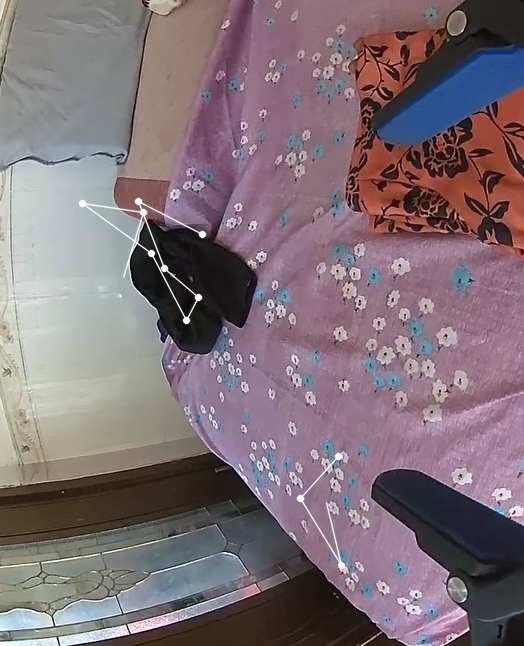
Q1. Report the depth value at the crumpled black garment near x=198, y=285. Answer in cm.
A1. 78.8 centimetres.

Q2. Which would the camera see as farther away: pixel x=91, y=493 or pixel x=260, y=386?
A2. Pixel x=91, y=493.

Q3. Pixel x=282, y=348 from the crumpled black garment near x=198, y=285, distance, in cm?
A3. 23.6 centimetres.

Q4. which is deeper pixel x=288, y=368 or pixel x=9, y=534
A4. Pixel x=9, y=534.

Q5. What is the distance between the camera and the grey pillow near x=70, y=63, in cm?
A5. 67.7 centimetres.

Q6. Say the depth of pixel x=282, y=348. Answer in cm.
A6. 67.8 centimetres.

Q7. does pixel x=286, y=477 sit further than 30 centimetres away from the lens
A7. Yep.

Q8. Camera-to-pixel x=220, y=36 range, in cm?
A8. 63.7 centimetres.

